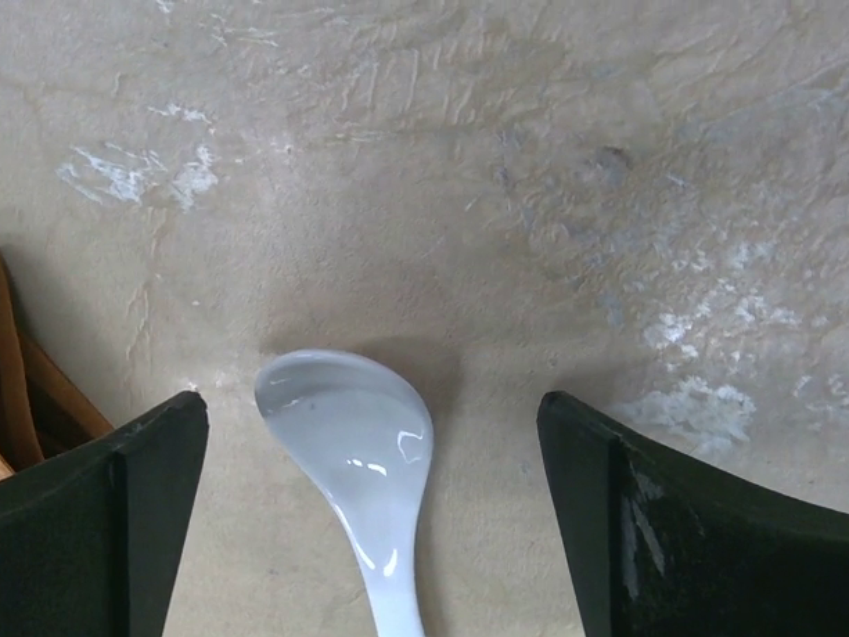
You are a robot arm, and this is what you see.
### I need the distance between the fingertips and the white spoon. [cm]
1.3 cm in a straight line.

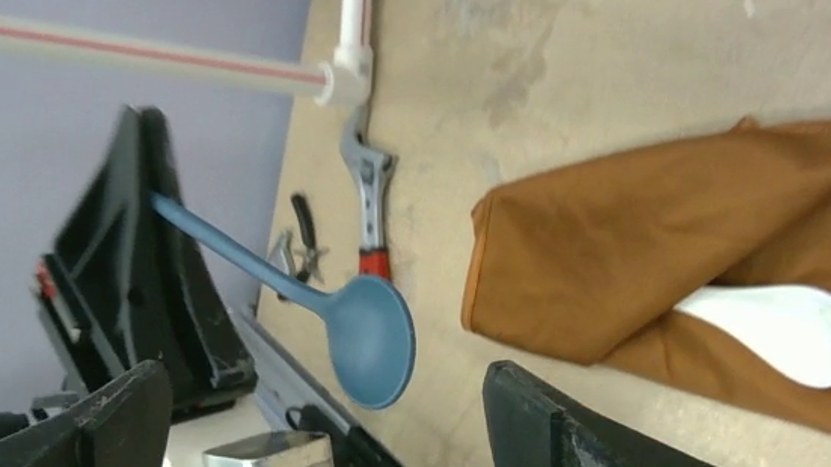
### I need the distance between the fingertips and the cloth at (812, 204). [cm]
25.1 cm in a straight line.

